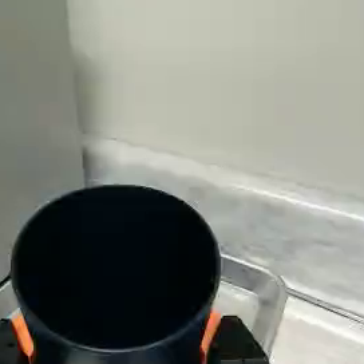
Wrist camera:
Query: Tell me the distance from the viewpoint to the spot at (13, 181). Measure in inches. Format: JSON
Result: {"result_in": 10.4}
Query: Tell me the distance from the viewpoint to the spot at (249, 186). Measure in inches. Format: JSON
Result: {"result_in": 13.6}
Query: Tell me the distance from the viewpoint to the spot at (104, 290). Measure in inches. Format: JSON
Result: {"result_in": 6.5}
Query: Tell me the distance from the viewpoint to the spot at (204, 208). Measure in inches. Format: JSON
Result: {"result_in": 14.3}
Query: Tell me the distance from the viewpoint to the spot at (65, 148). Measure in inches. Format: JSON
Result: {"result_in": 12.7}
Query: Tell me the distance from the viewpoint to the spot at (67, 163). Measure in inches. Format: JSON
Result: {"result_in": 13.1}
